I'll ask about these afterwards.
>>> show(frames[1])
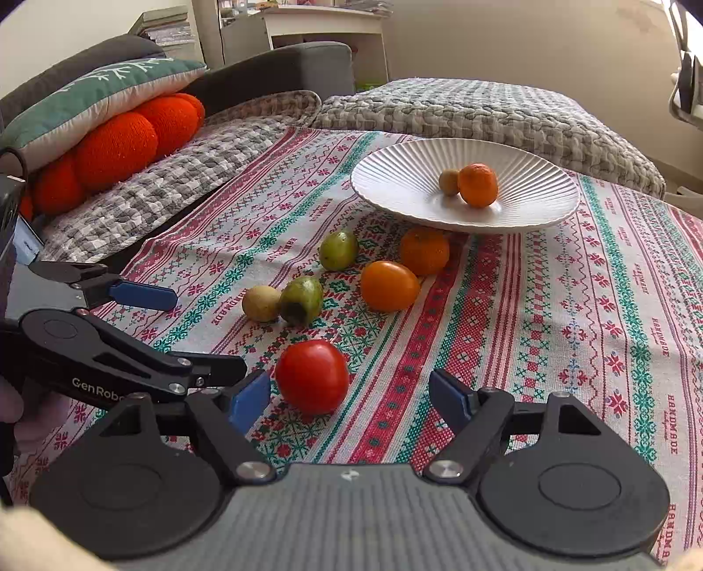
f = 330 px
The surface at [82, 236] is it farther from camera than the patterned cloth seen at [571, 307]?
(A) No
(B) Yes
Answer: (B) Yes
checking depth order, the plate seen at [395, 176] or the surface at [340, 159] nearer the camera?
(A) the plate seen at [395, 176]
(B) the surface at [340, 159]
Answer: (A) the plate seen at [395, 176]
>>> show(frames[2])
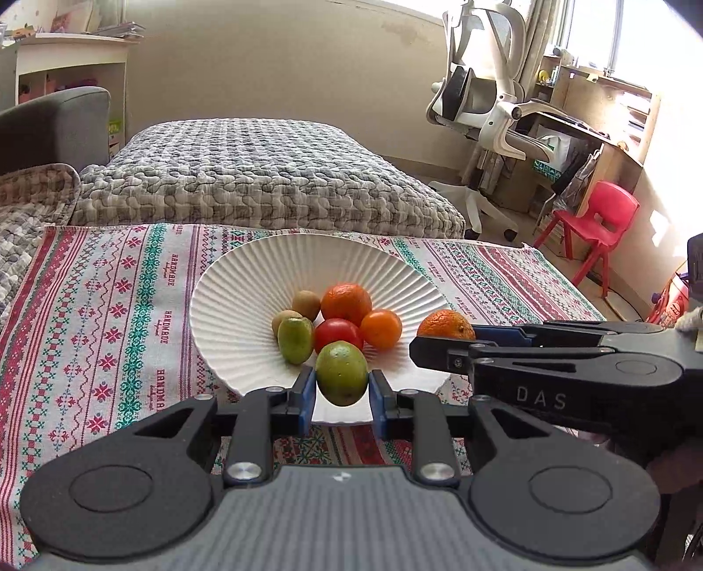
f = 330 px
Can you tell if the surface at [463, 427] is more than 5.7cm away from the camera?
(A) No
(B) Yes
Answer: (B) Yes
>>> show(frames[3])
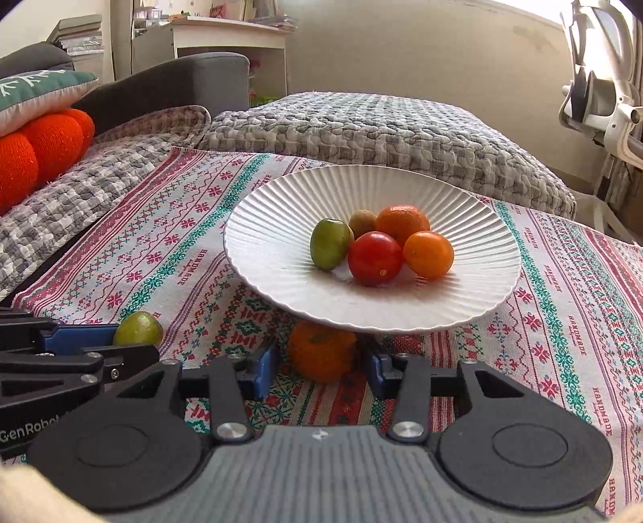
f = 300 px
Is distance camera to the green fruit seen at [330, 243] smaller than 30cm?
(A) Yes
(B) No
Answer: (A) Yes
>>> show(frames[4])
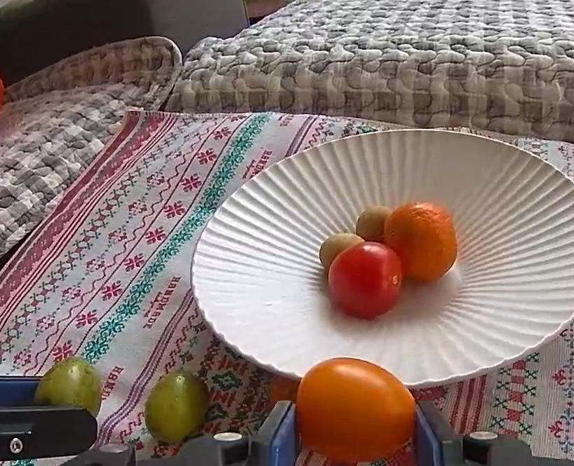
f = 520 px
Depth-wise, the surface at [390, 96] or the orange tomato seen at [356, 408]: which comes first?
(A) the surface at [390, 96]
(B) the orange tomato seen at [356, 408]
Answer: (B) the orange tomato seen at [356, 408]
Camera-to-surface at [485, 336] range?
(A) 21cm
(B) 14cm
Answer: (A) 21cm
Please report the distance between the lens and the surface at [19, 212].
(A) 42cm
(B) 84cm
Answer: (A) 42cm
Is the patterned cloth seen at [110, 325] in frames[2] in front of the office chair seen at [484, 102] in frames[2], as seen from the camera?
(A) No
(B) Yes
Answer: (B) Yes
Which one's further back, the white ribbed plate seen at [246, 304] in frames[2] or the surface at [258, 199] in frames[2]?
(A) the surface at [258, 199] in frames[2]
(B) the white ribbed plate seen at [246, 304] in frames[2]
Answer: (A) the surface at [258, 199] in frames[2]
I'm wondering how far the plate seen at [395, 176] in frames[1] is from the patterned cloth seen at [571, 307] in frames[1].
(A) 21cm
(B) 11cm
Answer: (A) 21cm
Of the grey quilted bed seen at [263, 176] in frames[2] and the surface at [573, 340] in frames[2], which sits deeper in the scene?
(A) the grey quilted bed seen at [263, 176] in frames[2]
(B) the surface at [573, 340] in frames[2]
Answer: (A) the grey quilted bed seen at [263, 176] in frames[2]
